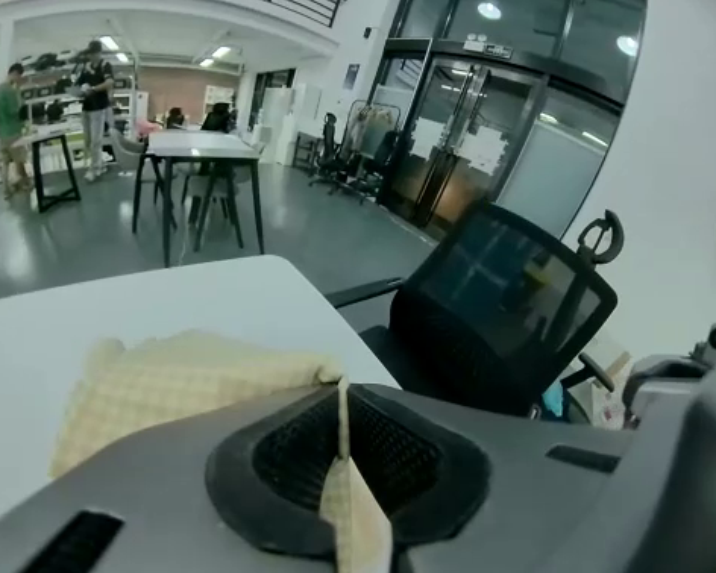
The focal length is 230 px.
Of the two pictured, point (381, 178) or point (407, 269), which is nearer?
point (407, 269)

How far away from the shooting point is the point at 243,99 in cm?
492.2

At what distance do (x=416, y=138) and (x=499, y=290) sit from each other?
328.2cm

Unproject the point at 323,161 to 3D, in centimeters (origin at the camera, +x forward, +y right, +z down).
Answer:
(317.9, -50.3, -191.5)

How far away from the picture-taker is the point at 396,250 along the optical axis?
252.7 cm

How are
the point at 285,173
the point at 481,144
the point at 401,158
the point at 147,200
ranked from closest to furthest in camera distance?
the point at 147,200
the point at 481,144
the point at 401,158
the point at 285,173

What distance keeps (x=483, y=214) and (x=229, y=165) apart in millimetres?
1384

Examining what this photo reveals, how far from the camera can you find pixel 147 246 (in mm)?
1283

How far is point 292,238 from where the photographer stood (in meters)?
2.05

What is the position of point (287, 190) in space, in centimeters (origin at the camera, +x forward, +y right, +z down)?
(308.0, -102.4, -141.2)

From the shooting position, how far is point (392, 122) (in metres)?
2.89

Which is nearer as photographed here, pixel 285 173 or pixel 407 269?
pixel 407 269

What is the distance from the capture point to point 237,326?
0.30 metres

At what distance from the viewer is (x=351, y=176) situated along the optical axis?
3700 mm

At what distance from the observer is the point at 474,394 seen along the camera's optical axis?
60.5 centimetres

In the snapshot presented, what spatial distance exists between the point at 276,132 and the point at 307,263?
4.14m

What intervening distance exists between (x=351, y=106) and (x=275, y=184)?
1877 millimetres
